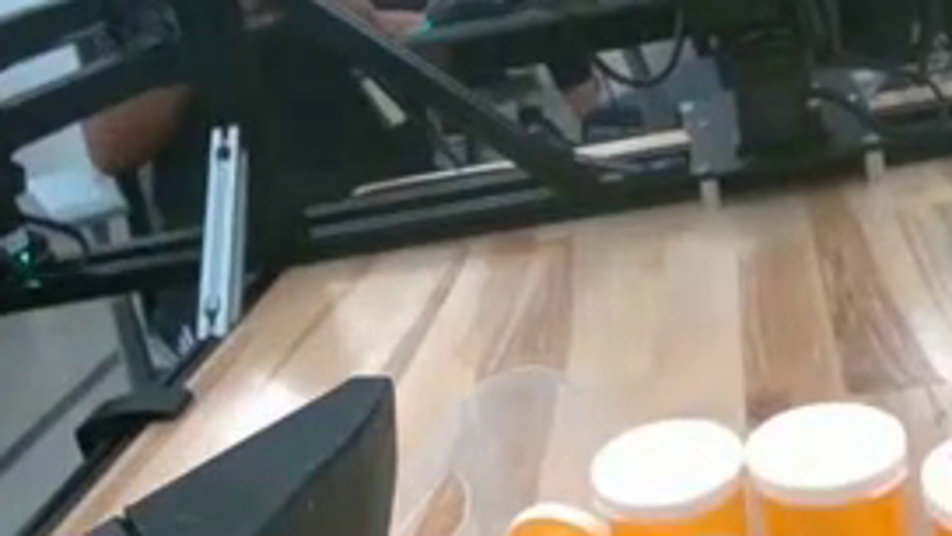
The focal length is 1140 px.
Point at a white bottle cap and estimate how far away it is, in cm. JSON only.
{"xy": [827, 450], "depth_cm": 31.9}
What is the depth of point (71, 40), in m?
0.927
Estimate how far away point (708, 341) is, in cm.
55.6
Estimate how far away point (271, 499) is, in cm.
7.6
